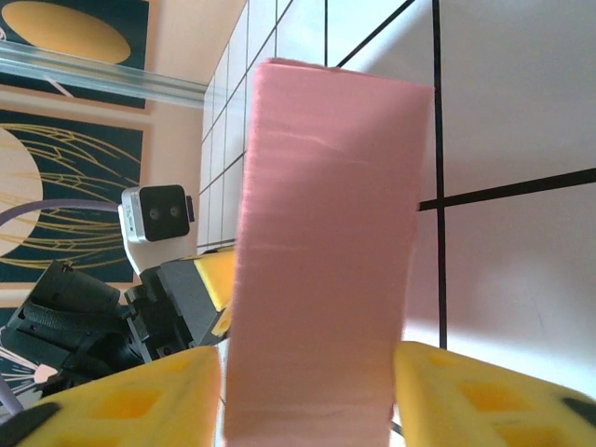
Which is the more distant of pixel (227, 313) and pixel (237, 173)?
pixel (237, 173)
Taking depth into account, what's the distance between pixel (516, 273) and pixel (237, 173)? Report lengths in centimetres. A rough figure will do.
37 cm
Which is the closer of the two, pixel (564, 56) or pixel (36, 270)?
pixel (564, 56)
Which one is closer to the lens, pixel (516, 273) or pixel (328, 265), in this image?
pixel (328, 265)
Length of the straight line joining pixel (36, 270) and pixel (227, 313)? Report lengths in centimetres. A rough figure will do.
61 cm
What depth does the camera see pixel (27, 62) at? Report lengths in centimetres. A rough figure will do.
65 cm
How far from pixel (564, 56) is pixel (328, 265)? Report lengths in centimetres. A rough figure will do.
10 cm
